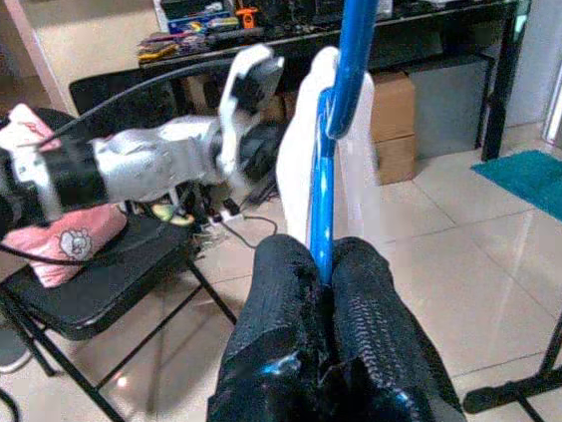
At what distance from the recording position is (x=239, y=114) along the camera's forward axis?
1.130 ft

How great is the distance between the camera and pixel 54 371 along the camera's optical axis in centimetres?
119.2

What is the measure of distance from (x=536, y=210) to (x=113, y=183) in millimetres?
1519

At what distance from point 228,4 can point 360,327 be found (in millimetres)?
1665

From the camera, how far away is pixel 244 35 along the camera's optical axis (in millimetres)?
1337

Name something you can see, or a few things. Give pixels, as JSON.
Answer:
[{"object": "blue hanger", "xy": [323, 209]}]

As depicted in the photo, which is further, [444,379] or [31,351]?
[31,351]

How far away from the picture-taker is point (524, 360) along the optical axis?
0.974 m

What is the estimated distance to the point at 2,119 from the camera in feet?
3.068

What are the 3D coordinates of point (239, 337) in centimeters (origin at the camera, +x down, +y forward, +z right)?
(2.1, 6.5, -0.7)

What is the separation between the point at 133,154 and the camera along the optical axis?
0.347 m

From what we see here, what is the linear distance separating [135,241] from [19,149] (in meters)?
0.693

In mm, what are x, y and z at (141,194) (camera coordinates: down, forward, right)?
(-15, 367, -128)

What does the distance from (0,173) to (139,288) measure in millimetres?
637

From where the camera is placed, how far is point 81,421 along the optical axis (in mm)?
1050

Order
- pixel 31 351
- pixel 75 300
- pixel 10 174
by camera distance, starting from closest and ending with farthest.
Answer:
1. pixel 10 174
2. pixel 75 300
3. pixel 31 351

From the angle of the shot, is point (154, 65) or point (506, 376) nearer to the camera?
point (506, 376)

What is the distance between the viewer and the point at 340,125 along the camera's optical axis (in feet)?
0.314
